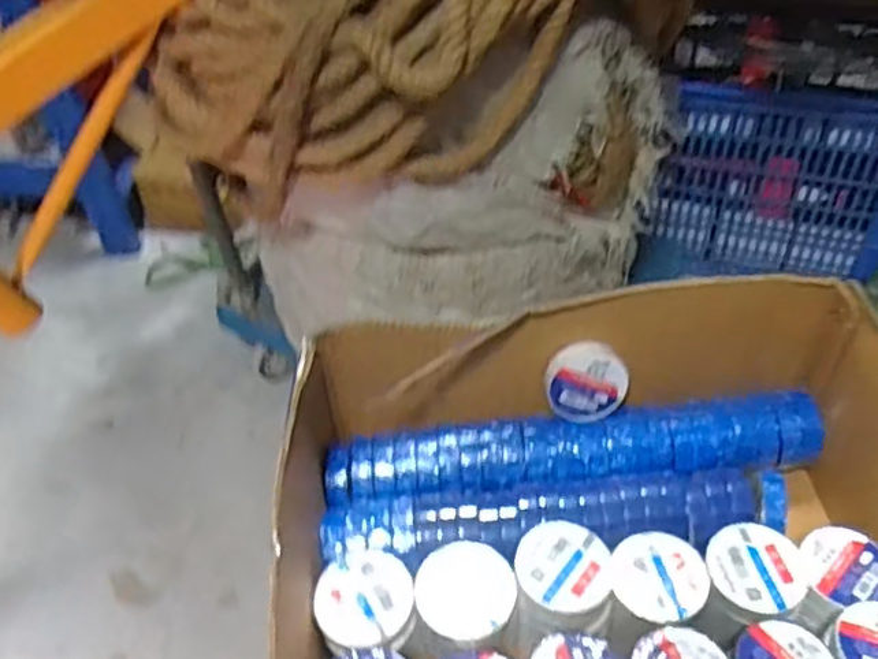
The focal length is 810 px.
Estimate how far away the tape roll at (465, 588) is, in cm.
58.7
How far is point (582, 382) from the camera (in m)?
0.684
